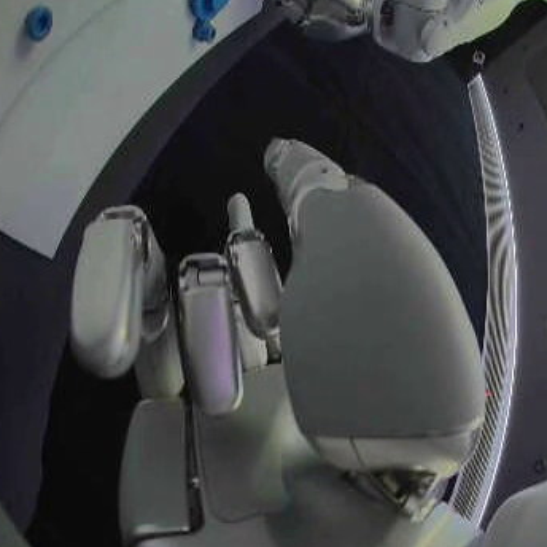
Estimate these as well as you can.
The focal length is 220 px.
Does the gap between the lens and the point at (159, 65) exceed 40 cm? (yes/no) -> no
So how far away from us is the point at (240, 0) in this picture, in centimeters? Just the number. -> 18.9
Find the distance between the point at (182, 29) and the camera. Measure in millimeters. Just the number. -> 150
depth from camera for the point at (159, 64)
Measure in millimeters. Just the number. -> 159
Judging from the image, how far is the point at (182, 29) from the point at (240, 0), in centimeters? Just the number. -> 11.2
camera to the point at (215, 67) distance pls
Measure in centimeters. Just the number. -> 27.3
